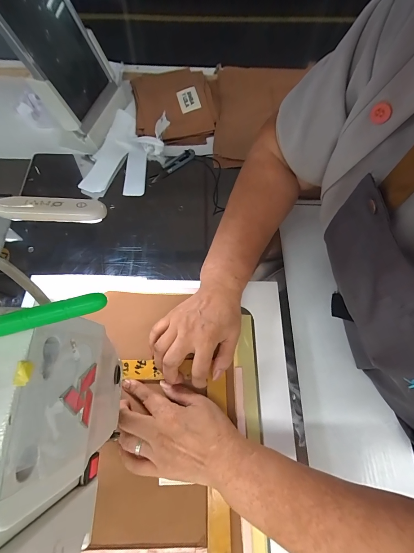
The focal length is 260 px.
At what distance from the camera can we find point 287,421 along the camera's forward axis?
34.4 cm

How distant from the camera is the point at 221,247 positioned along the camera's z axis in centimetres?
36.4

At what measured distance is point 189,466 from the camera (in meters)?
0.283

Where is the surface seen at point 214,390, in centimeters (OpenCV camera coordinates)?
(1.0, 14.7, 34.1)

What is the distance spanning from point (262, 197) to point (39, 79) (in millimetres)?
406

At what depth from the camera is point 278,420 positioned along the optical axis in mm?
346

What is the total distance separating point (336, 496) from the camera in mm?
227

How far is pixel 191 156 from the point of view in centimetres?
51.5

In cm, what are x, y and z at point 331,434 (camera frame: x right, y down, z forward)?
(16.8, 21.3, 35.7)

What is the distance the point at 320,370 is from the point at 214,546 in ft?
0.817

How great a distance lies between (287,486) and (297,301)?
9.70 inches

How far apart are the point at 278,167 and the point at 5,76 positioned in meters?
0.693

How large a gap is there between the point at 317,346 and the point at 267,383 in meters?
0.107

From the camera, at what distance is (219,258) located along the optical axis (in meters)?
0.362

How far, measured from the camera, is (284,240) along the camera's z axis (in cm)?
45.8

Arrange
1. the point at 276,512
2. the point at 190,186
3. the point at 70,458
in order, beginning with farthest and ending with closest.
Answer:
1. the point at 190,186
2. the point at 276,512
3. the point at 70,458

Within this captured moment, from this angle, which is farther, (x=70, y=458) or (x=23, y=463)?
(x=70, y=458)

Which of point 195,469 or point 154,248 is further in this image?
point 154,248

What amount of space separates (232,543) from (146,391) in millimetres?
185

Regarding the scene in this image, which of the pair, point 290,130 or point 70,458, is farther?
point 290,130

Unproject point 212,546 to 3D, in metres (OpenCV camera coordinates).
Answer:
(0.006, 0.292, 0.286)

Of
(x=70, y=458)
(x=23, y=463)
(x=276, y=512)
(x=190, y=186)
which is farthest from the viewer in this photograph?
(x=190, y=186)

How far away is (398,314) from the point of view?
215 millimetres
